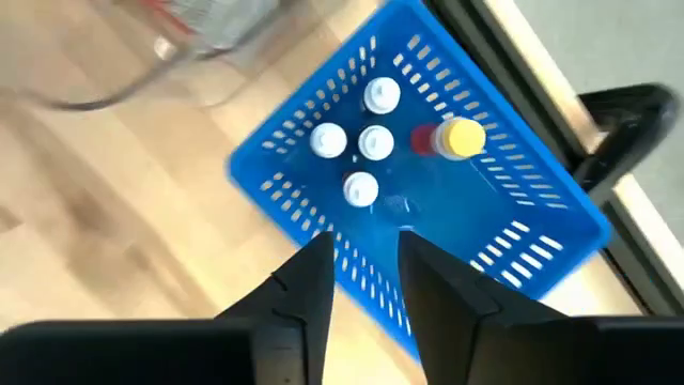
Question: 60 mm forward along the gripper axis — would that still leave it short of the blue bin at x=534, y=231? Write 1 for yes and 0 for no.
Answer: 1

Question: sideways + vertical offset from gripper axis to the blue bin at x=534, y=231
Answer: It's 105 mm right and 39 mm down in the gripper's frame.

